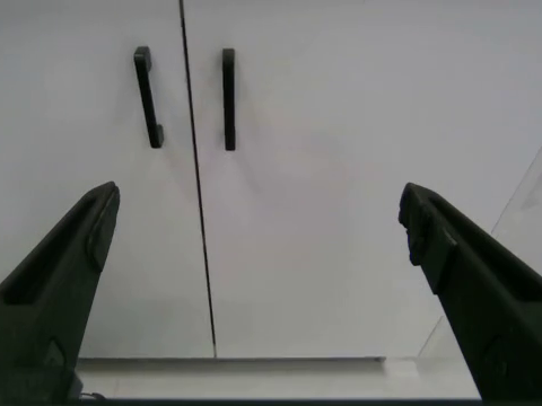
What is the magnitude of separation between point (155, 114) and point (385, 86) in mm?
230

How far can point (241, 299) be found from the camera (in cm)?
59.1

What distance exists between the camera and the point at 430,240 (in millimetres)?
111

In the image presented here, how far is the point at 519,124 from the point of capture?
41.7cm

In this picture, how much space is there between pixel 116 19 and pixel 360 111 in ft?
0.82

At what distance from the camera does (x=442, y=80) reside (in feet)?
1.24

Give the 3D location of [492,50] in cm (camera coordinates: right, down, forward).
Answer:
(20.4, -14.2, 36.2)

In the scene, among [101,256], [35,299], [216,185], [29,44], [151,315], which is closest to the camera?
[35,299]

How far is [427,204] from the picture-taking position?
11.4 centimetres

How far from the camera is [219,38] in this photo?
33.6 cm

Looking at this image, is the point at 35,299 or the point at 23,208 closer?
the point at 35,299

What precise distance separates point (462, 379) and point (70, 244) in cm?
83.6

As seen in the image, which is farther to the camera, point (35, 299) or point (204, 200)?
point (204, 200)

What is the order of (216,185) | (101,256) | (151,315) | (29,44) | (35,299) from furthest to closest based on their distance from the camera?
(151,315)
(216,185)
(29,44)
(101,256)
(35,299)

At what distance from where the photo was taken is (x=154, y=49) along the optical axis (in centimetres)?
33.7

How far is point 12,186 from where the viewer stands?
0.43 meters

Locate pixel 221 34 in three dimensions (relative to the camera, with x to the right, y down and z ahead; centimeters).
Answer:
(-4.6, -15.4, 33.4)

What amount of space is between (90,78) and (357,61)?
10.22 inches

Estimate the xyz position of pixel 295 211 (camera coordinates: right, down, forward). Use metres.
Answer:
(0.029, 0.010, 0.477)

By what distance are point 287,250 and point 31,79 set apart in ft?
1.21

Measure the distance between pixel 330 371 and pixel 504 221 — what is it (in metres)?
0.42

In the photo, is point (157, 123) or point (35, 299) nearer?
point (35, 299)

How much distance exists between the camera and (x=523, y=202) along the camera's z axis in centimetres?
49.0
